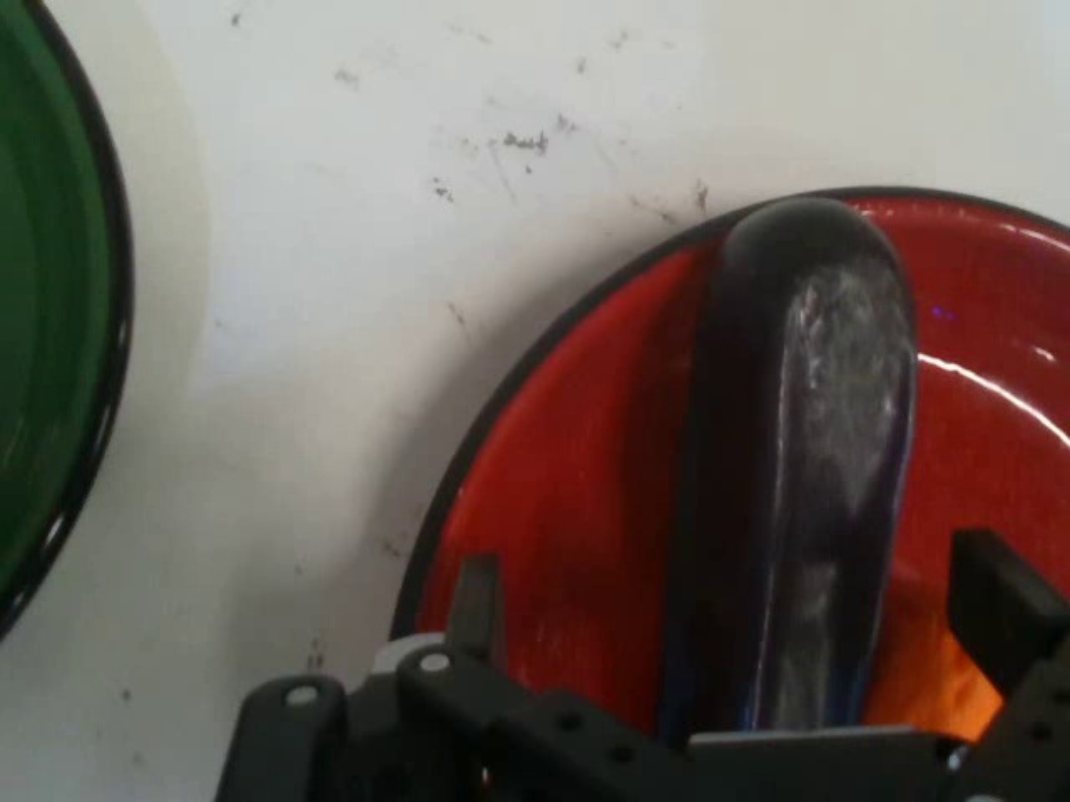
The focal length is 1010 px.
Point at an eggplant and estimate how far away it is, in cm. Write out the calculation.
Position in the image: (803, 450)
Endpoints: (683, 461), (903, 488)
Span in pixels = √((903 − 683)² + (488 − 461)²) = 222 px
True span ≈ 4.5 cm
Depth = focal length × true span ÷ span in pixels = 1010 × 4.5 ÷ 222 = 20.5 cm
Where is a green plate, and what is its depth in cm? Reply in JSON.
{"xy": [44, 333], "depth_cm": 21.5}
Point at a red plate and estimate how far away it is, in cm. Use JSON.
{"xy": [552, 485], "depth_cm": 23.2}
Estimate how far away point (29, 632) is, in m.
0.219
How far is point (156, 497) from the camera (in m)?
0.229
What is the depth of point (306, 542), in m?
0.234
